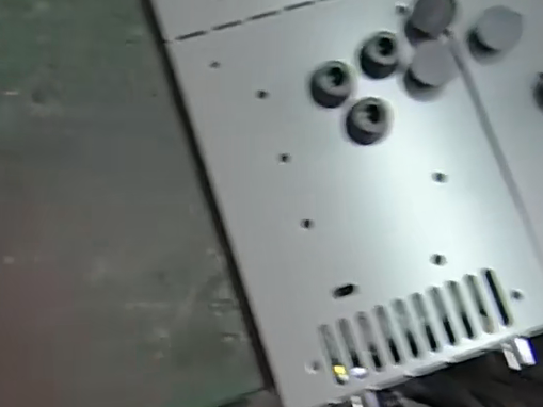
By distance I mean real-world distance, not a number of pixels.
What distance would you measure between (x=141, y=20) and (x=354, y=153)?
0.14 metres

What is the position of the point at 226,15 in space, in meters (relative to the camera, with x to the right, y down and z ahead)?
(-0.025, -0.103, 0.341)

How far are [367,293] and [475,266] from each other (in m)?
0.06

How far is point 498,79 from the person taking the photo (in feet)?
1.11

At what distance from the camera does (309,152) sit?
0.33 m

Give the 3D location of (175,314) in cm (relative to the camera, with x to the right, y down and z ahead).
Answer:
(-5.0, 5.8, 32.2)

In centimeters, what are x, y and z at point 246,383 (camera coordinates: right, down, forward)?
(-1.3, 9.2, 31.8)

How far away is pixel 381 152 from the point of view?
33.0 cm

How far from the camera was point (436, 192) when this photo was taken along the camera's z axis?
32.9cm

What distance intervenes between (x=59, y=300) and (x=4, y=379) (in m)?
0.05

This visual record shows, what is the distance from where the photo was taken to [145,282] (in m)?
0.33

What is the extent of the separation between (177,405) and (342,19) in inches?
8.77

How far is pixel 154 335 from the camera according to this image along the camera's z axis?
1.052 feet

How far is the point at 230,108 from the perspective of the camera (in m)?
0.33

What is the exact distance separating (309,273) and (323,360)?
0.143 ft

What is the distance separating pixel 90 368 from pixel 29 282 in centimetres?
5.5

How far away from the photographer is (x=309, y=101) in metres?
0.33

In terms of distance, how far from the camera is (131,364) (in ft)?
1.04

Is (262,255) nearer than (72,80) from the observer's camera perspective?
Yes

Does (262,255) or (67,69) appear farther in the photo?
(67,69)
